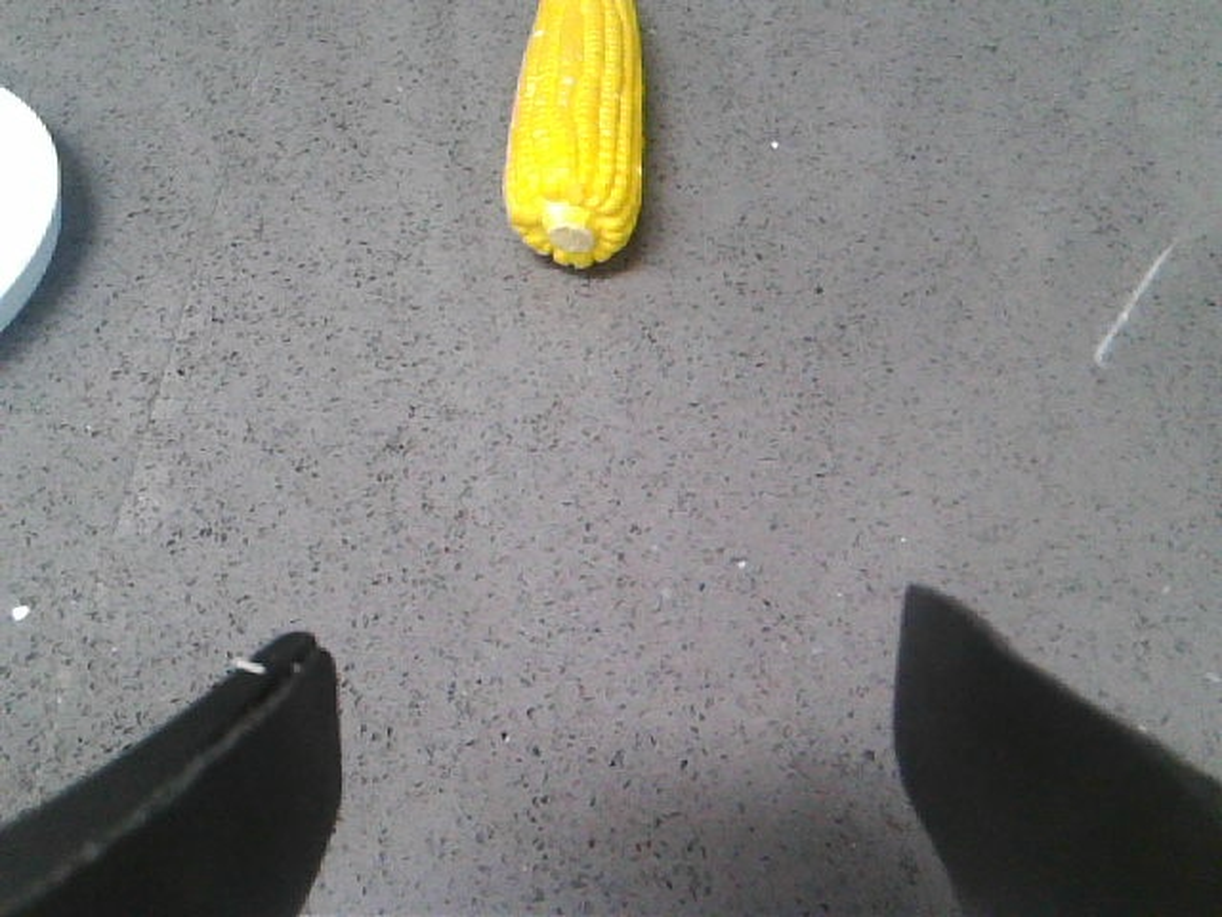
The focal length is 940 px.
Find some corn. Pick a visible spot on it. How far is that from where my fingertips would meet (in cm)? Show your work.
Where the fingertips would meet: pixel (629, 694), depth ≈ 11.7 cm
Corn: pixel (575, 128), depth ≈ 34.0 cm
Forward = object depth - fingertip depth = 34.0 - 11.7 = 22.3 cm
Right of the fingertips ≈ -1.4 cm
Down from the fingertips ≈ -14.3 cm
Straight-line distance = √(forward² + right² + down²) = √(22.3² + (-1.4)² + (-14.3)²) = 26.5 cm
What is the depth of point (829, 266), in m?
0.369
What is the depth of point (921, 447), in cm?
32.5
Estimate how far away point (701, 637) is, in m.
0.287
